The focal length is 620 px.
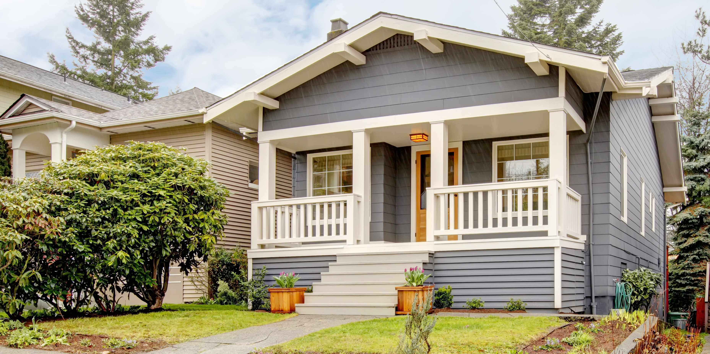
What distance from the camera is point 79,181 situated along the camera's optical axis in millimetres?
8008

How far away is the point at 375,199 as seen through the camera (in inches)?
446

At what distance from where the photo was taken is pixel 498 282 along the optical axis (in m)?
8.54

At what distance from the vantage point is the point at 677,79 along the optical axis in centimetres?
2534

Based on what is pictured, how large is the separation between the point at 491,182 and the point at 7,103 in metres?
13.7

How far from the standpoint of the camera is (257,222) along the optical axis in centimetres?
1044

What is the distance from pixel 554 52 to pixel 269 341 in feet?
17.9

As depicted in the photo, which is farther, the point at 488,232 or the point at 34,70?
the point at 34,70

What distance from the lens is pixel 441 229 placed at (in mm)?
9086

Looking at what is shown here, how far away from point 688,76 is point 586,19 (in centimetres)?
562

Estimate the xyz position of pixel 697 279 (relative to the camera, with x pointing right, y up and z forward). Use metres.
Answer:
(9.35, -2.80, 16.88)

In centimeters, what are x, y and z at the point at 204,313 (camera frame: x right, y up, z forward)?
(-202, -184, 831)

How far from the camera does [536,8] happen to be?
95.1 feet

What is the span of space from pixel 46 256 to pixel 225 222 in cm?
259

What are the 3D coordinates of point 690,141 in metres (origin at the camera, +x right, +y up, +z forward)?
(9.43, 1.00, 17.39)

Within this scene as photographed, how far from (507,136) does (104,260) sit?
263 inches

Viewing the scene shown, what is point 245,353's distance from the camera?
5539 millimetres

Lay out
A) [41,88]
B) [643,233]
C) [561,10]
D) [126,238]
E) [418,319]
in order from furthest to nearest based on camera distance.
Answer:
1. [561,10]
2. [41,88]
3. [643,233]
4. [126,238]
5. [418,319]

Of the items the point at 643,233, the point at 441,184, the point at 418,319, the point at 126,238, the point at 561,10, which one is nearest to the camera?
the point at 418,319

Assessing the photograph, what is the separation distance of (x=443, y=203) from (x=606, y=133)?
9.50ft

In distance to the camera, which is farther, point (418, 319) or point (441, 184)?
point (441, 184)

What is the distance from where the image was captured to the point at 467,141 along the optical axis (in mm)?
11000
